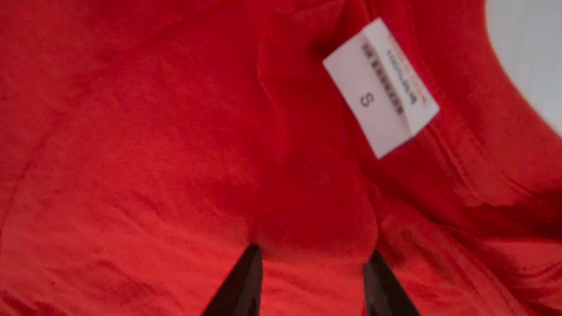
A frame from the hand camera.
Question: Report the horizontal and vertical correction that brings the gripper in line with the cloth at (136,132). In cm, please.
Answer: Correction is 5.4 centimetres left and 4.8 centimetres up.

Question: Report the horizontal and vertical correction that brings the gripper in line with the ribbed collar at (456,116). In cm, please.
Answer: Move 4.6 centimetres right and 5.3 centimetres up.

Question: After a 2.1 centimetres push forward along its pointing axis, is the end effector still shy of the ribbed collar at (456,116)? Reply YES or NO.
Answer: NO

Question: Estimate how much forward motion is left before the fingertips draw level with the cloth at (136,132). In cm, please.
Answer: Something like 0.8 centimetres.

